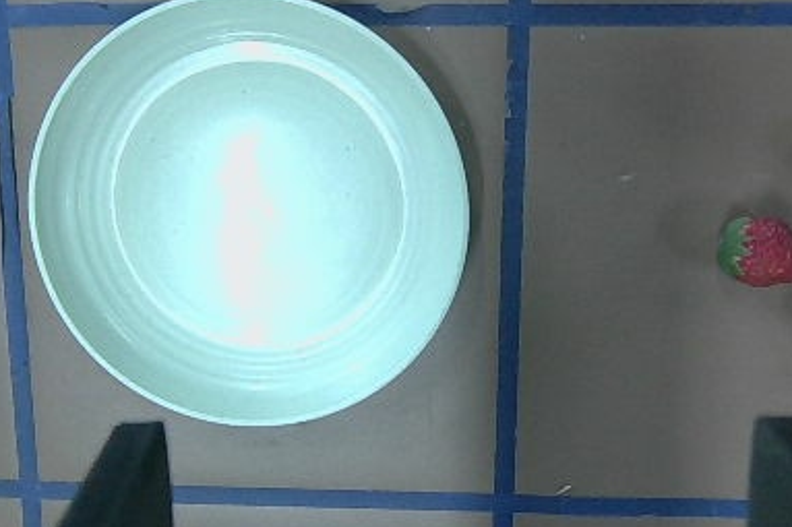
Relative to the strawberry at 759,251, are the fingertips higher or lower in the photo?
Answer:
lower
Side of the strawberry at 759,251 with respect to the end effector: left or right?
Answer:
right
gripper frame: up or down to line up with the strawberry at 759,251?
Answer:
down
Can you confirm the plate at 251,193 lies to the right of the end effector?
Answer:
nope
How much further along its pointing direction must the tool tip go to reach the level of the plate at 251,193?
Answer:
about 28.5 cm
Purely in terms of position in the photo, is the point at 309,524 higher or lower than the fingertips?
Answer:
lower
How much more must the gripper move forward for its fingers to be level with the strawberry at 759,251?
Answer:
about 25.7 cm
